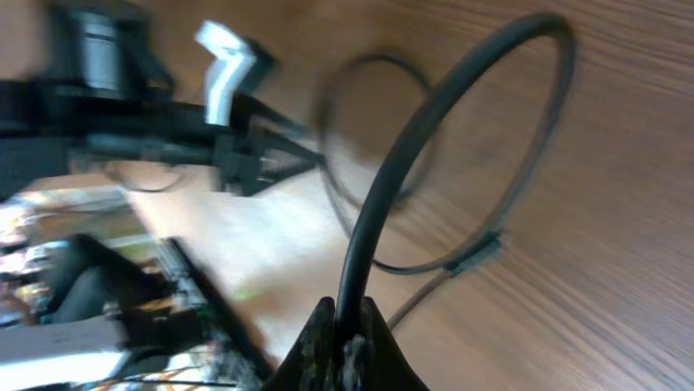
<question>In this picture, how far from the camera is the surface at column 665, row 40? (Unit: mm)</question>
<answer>Roughly 203 millimeters.</answer>
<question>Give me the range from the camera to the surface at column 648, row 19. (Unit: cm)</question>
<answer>Maybe 20.7 centimeters.</answer>
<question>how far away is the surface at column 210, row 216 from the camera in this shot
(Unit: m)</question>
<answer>About 0.580 meters.</answer>
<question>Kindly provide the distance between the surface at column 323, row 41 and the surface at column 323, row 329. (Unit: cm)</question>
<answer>The distance is about 36.0 centimeters.</answer>
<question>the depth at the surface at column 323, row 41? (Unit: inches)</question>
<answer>Close to 14.9 inches.</answer>
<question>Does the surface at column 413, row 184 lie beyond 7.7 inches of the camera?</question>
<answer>Yes</answer>
